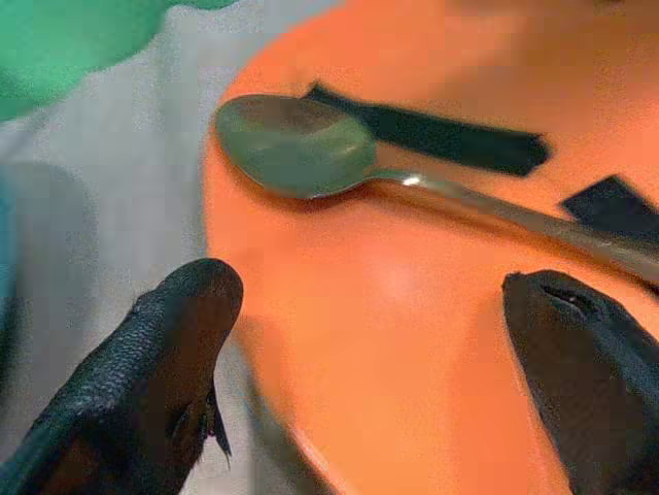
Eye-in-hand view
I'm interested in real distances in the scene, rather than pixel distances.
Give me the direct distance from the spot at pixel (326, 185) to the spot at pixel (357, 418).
approximately 7 cm
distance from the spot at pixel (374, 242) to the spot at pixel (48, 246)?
approximately 15 cm
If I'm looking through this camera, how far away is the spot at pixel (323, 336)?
approximately 11 cm
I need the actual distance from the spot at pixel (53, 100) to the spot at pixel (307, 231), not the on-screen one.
approximately 21 cm
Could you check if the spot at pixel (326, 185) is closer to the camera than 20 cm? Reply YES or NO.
YES
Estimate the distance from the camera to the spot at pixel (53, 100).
approximately 24 cm
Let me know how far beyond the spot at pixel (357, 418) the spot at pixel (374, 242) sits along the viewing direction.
approximately 3 cm
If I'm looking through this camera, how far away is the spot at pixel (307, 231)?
approximately 13 cm
